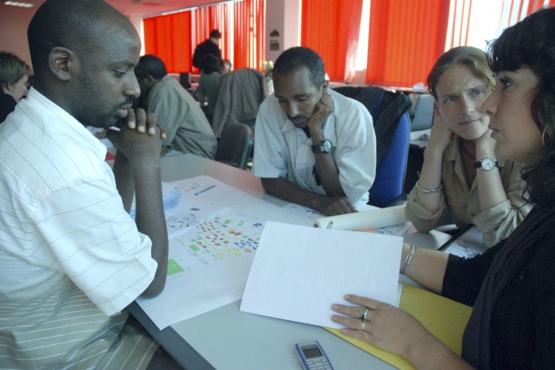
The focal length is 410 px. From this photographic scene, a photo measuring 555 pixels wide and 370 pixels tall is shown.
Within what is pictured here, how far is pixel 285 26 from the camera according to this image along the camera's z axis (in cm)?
636

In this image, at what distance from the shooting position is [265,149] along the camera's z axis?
180cm

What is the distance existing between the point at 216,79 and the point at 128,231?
480 cm

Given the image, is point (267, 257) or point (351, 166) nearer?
point (267, 257)

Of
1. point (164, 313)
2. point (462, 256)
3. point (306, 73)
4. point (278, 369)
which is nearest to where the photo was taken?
point (278, 369)

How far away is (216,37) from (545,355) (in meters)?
7.28

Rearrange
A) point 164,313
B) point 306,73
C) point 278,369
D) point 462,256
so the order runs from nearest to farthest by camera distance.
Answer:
point 278,369, point 164,313, point 462,256, point 306,73

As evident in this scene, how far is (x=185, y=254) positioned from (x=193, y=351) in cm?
38

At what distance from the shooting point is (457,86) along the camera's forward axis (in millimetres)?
1270

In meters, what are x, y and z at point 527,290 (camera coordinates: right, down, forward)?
(0.42, 0.18, 0.69)

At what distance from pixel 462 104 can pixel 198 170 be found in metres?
1.22

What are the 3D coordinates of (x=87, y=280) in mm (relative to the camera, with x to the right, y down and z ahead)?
(-370, 186, 790)

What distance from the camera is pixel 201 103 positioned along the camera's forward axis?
5996 millimetres

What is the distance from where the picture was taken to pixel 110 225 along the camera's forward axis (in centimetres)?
80

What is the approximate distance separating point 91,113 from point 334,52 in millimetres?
5693

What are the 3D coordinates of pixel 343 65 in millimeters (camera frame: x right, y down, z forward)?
(988, -1782, 6039)

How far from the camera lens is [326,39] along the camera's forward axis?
6203mm

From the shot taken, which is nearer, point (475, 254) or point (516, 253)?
point (516, 253)

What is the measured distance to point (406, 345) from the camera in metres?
0.75

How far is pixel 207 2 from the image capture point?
8.57 m

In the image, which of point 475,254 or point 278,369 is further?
point 475,254

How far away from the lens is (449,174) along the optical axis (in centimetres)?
139

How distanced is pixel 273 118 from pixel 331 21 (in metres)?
4.82
